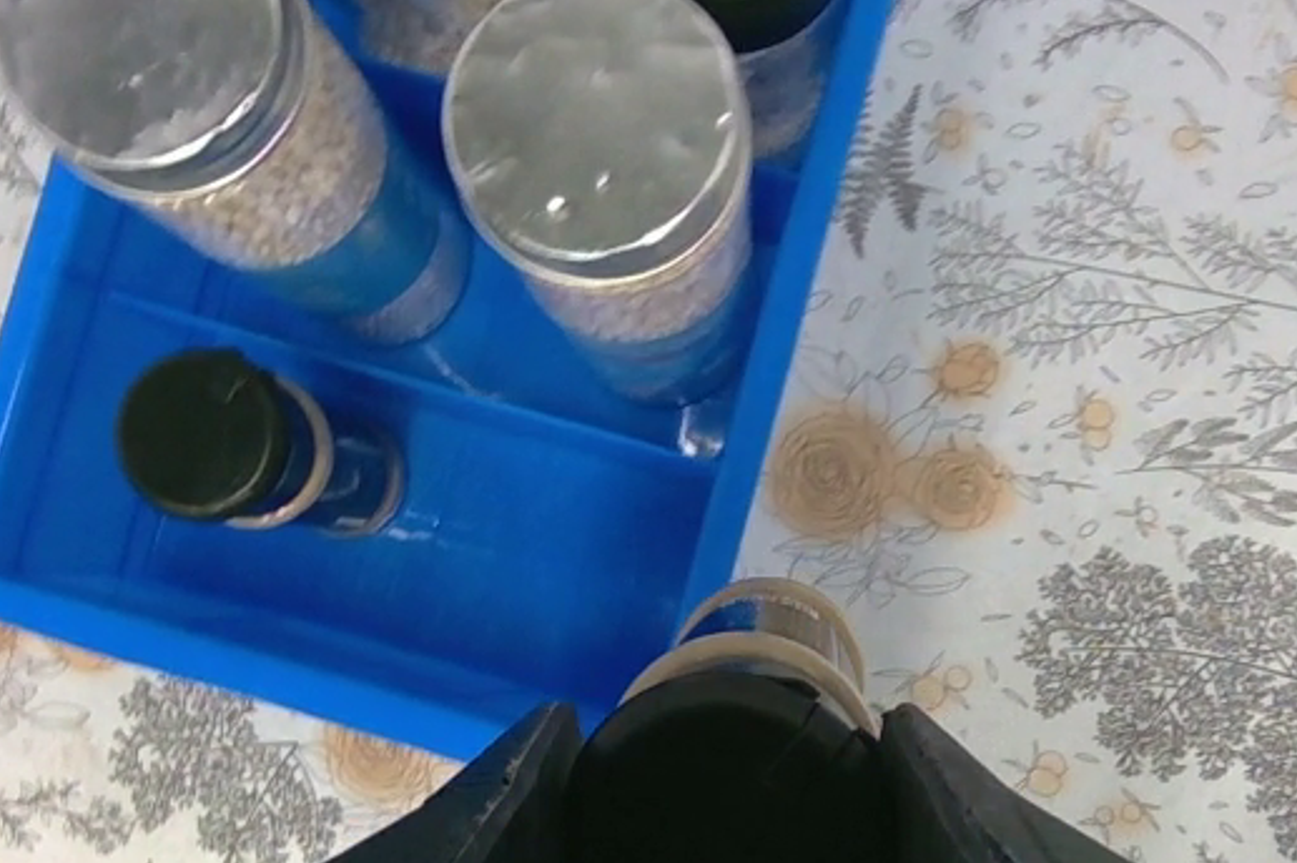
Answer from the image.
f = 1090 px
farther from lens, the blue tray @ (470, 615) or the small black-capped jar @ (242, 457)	the blue tray
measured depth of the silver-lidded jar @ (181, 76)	20.5 centimetres
